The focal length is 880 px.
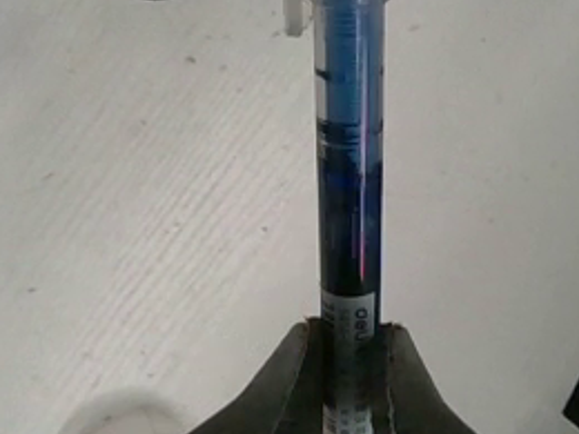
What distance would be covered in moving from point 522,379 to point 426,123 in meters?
0.158

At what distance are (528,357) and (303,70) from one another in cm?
20.1

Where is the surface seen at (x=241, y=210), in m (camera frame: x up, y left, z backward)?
(0.002, 0.017, -0.333)

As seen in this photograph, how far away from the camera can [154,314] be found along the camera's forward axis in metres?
0.333

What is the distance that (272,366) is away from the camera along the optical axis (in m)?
0.120

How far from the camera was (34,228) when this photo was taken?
0.991ft

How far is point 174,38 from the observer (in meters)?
0.300

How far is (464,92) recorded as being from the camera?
358 mm

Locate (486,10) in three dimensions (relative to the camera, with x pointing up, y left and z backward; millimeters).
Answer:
(84, -80, -349)

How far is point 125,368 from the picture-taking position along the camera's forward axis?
33.5cm

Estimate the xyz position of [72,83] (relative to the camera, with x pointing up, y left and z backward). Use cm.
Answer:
(4.3, 6.9, -29.1)

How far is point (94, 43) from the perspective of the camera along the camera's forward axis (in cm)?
29.0

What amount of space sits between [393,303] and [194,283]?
0.093 meters

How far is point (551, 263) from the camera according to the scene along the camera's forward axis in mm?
415

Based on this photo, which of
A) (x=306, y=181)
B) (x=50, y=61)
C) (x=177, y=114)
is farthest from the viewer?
(x=306, y=181)

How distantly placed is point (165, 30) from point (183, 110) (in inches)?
1.11

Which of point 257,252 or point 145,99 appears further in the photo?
point 257,252

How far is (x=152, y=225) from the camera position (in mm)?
320

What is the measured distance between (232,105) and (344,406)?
0.621 feet

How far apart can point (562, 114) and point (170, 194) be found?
18.2 cm

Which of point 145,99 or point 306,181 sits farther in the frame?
point 306,181

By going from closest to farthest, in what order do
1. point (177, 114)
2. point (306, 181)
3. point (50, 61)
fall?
point (50, 61) → point (177, 114) → point (306, 181)

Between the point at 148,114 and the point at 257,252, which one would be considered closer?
the point at 148,114
